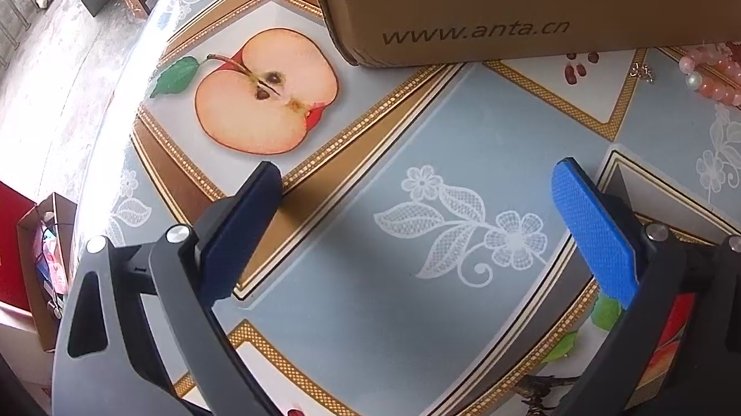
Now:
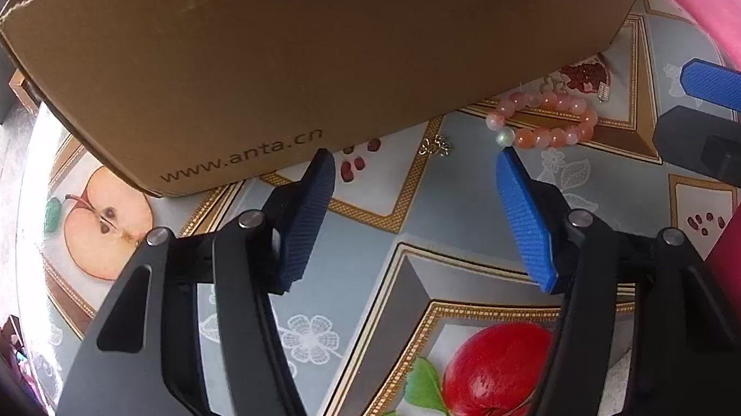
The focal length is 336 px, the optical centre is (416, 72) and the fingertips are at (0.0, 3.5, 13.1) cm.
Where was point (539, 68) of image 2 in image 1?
[717, 34]
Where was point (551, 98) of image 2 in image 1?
[723, 61]
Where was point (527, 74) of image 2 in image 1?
[709, 36]
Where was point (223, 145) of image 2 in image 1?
[483, 12]
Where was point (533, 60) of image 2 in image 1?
[719, 23]
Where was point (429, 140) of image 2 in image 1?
[638, 65]
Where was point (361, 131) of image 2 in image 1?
[592, 39]
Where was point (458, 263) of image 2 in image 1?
[658, 182]
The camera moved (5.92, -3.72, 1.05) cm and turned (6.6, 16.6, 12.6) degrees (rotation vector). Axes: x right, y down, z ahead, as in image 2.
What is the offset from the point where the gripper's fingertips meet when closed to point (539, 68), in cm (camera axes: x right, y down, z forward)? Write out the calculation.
Match in image 1: (717, 34)
Lens distortion: too large to triangulate
Depth by eye ~ 18.3 cm
Right of the camera ~ 7.0 cm
Down from the camera ~ -0.2 cm
From the fingertips = (right, down, depth) - fingertips = (7.0, -0.2, 18.3) - (0.0, 3.5, 13.1) = (7.0, -3.7, 5.2) cm
Is that point where the fingertips would close? no
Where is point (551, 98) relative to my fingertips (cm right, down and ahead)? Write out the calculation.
Match in image 1: (723, 61)
Lens distortion: too large to triangulate
Depth by eye ~ 17.4 cm
Right of the camera ~ 7.4 cm
Down from the camera ~ 1.4 cm
From the fingertips = (right, down, depth) - fingertips = (7.4, 1.4, 17.4) - (0.0, 3.5, 13.1) = (7.4, -2.1, 4.3) cm
Is that point where the fingertips would close? no
